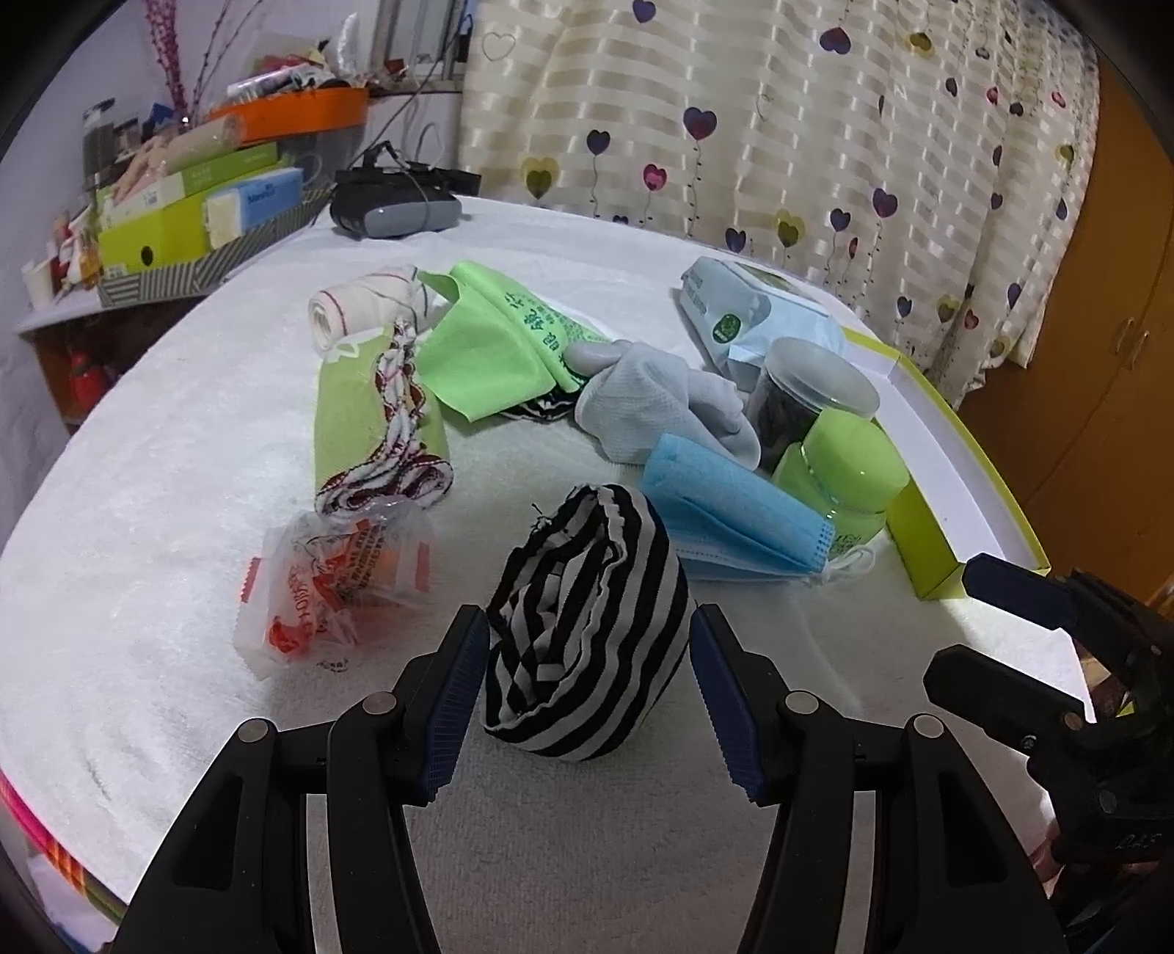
Which way does the green cloth located at (492, 346) have to go in the picture to reach the blue face mask located at (727, 514)? Up or down?
Answer: down
The red-patterned rolled cloth located at (382, 412): which way does the blue face mask located at (727, 514) have to move to get there, right or left?
Answer: left
Tell me which way the crumpled plastic wrapper located at (331, 580) should move sideways to be centred in the frame.
Answer: right
To bring the red-patterned rolled cloth located at (382, 412) over to the crumpled plastic wrapper located at (331, 580), does the robot need to move it down or up in the image?
Answer: down
Judging by the photo, is the blue face mask located at (727, 514) more to the left or more to the right than the green cloth located at (492, 346)?
Answer: right
Which side of the image would the crumpled plastic wrapper located at (331, 580) move toward on its way to the rolled black-and-white striped cloth located at (588, 624), the left or the right?
Answer: right
Toward the grey glove located at (654, 412): must the crumpled plastic wrapper located at (331, 580) shift left or right in the frame?
Answer: right
Does the rolled black-and-white striped cloth located at (588, 624) have to move farther from or closer to the camera to get to the green cloth located at (492, 346)?
Answer: farther
